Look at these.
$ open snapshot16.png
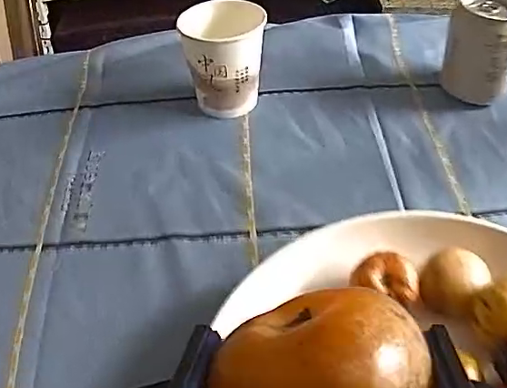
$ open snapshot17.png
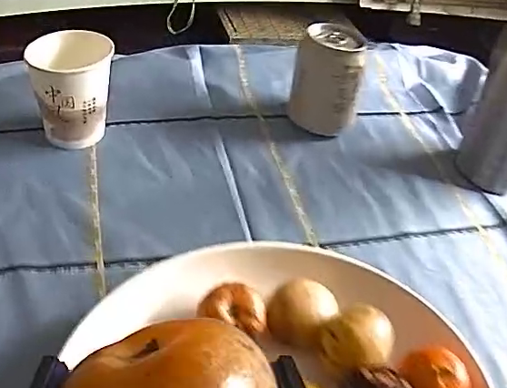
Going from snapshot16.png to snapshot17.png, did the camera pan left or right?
Right.
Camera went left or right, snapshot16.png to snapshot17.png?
Right.
